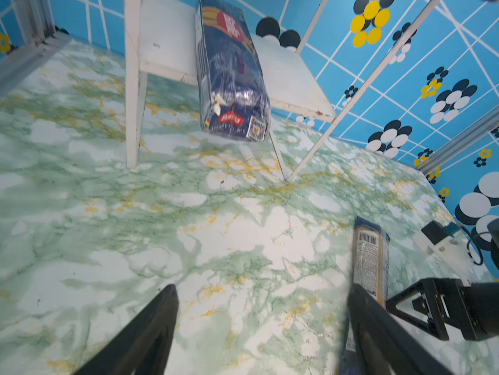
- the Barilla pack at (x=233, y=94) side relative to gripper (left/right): Left.
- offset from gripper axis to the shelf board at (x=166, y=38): Left 11.1 cm / up 11.1 cm.
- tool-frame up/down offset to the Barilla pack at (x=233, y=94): Up 6.5 cm.
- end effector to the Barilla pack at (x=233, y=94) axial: 11.9 cm.
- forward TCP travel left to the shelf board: 23.2 cm.
